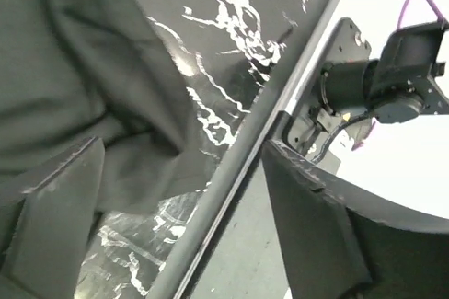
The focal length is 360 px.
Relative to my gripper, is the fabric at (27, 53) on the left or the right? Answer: Left.
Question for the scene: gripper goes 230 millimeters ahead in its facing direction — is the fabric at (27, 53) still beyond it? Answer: Nope.
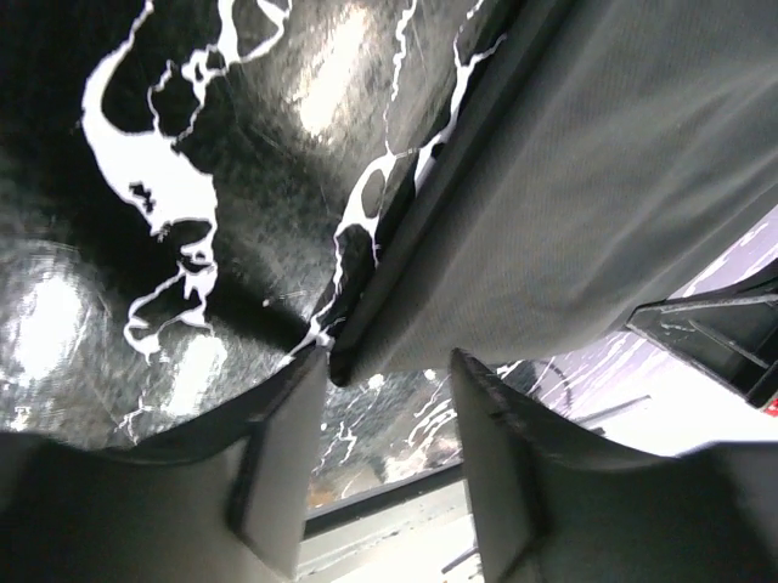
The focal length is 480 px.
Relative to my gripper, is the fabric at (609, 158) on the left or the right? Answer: Right.
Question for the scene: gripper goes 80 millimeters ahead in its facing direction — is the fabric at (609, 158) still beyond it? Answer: Nope.
